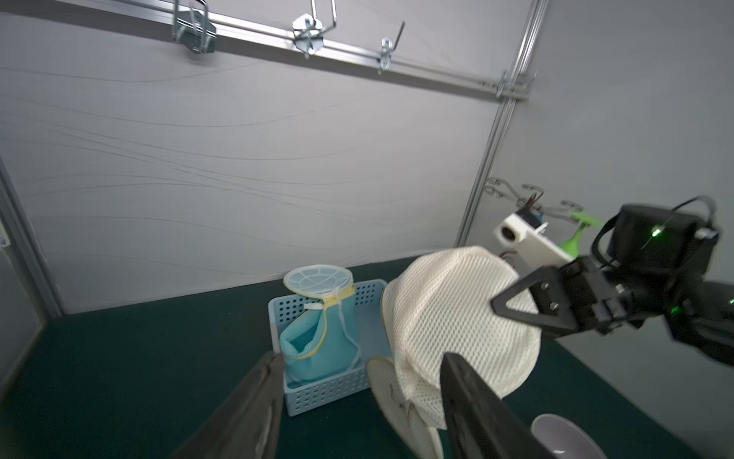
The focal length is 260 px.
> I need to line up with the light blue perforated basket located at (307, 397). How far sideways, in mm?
94 mm left
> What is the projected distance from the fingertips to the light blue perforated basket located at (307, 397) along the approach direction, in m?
Approx. 0.204 m
